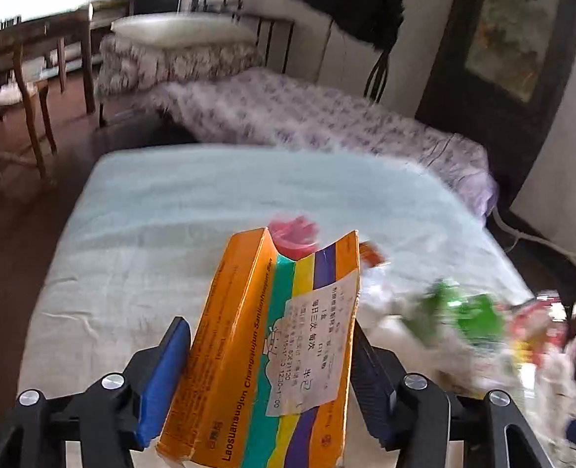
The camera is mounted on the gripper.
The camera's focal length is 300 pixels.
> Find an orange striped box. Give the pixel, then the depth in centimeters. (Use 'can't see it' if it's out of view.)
270,354, 10.3 centimeters
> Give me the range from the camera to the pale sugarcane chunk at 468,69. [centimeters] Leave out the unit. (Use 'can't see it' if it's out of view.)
can't see it
